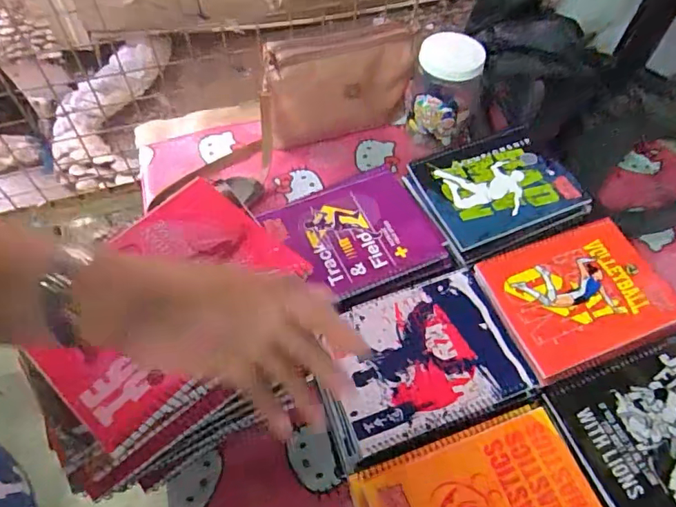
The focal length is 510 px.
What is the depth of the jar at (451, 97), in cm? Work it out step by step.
Endpoints: (458, 32), (433, 150)
True size ≈ 19.5 cm
Apparent size = √((458 - 433)² + (150 - 32)²) = 121 px
Distance = focal length × true size / apparent size = 510 × 19.5 / 121 = 82.2 cm
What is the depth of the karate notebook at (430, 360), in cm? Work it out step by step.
Endpoints: (324, 407), (505, 329)
True size ≈ 21.1 cm
Apparent size = √((505 - 324)² + (407 - 329)²) = 197 px
Distance = focal length × true size / apparent size = 510 × 21.1 / 197 = 54.6 cm
